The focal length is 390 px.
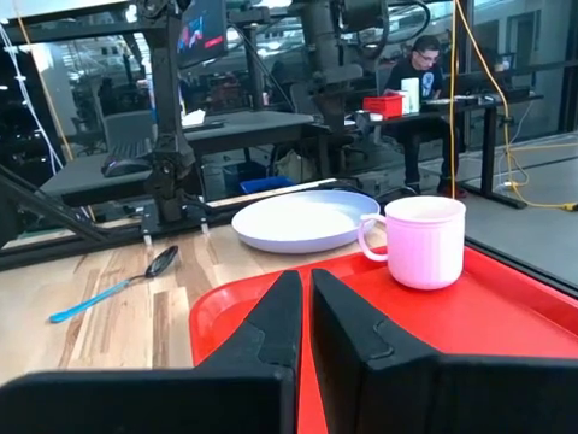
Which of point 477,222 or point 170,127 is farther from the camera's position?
point 477,222

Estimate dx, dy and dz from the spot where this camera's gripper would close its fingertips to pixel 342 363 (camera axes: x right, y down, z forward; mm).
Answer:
(6, 7, -40)

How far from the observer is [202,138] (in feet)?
3.798

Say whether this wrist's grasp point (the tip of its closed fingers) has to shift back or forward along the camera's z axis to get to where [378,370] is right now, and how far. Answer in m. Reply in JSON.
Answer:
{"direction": "back", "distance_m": 0.053}

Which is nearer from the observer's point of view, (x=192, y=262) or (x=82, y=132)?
(x=192, y=262)

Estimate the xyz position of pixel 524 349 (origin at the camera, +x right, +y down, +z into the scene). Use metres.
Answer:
(0.209, 0.118, 0.360)

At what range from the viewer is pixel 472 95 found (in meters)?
3.369

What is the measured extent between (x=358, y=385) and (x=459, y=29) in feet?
13.385

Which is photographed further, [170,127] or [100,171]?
[100,171]

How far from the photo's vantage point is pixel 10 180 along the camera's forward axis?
67.3 cm

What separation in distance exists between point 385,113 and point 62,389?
3293 millimetres

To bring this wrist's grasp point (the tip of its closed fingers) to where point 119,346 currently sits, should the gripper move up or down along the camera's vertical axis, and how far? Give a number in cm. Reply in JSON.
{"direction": "down", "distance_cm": 12.6}

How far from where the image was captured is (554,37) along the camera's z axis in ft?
15.784

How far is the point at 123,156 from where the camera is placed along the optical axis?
4.161 feet

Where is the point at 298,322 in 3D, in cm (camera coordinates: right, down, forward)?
(0.2, 2.0, 7.3)

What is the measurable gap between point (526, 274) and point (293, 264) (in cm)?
28.7

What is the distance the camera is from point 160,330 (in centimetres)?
44.7

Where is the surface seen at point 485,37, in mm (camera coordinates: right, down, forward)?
(2262, -2066, 4635)

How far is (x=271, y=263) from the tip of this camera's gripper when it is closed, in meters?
0.482

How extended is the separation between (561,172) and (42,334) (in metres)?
4.716

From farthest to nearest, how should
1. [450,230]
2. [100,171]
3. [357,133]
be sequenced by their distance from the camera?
1. [357,133]
2. [100,171]
3. [450,230]

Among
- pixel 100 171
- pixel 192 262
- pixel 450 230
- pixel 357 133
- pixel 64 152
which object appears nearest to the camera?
pixel 450 230

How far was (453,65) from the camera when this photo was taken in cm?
333.2

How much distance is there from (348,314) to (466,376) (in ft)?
0.135

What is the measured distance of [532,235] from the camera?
2.847 m

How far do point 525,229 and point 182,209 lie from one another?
2904mm

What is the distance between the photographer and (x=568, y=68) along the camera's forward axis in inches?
196.49
